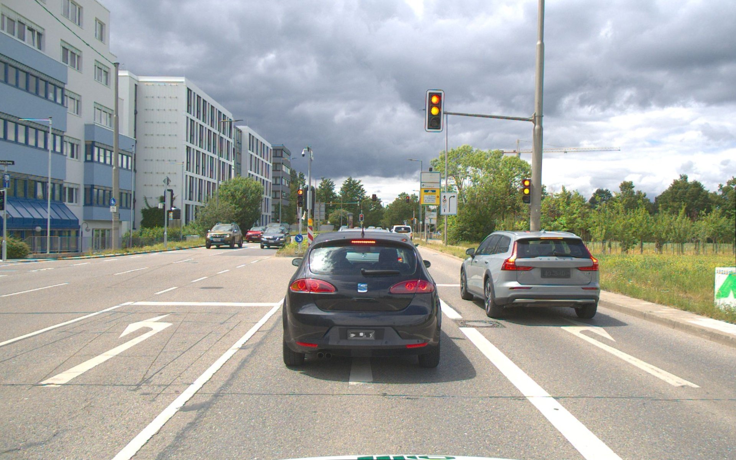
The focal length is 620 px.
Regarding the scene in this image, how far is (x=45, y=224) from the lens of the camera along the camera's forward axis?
44.4m

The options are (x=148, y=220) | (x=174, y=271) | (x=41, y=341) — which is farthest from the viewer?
(x=148, y=220)

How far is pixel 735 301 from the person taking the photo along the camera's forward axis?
9.98 metres

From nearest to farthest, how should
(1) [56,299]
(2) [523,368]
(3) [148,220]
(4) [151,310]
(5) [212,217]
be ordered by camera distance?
1. (2) [523,368]
2. (4) [151,310]
3. (1) [56,299]
4. (5) [212,217]
5. (3) [148,220]

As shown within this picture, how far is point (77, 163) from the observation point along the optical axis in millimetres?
52950

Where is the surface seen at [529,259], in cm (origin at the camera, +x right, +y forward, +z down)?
(253, 1005, 52)

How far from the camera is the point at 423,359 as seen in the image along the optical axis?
6870 millimetres

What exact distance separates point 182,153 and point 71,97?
25.5m

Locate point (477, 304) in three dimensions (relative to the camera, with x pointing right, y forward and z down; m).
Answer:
(2.12, 12.72, 1.53)

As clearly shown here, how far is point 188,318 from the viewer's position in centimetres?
1023

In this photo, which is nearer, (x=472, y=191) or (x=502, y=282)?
(x=502, y=282)

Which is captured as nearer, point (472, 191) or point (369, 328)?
point (369, 328)

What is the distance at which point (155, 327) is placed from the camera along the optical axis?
9404 mm

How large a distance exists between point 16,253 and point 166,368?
2946 cm

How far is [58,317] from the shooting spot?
33.9 ft

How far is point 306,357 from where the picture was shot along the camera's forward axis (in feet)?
20.9

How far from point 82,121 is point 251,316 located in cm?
5013

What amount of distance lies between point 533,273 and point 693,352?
9.00ft

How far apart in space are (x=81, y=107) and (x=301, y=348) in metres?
54.7

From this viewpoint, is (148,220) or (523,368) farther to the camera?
(148,220)

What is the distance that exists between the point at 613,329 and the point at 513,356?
281 cm

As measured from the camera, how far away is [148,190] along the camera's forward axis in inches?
3049

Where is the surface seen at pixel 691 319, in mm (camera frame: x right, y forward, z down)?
(4996, 9735, 1401)
